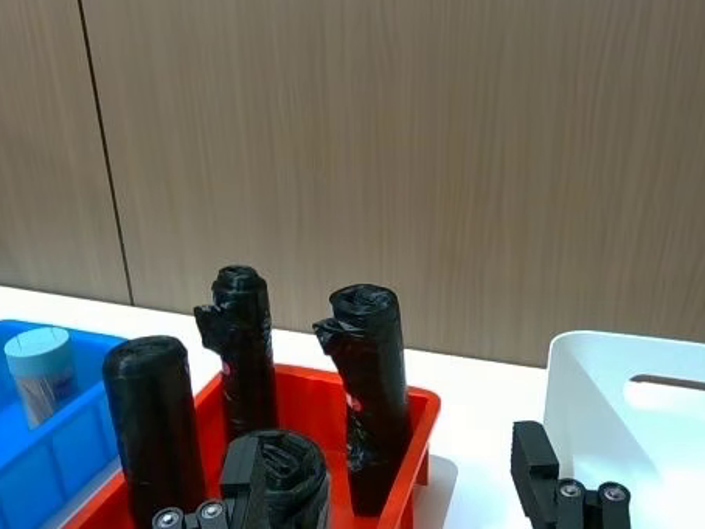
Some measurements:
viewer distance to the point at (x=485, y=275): 59.9 cm
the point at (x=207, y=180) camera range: 66.5 cm
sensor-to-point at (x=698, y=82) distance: 47.6 cm
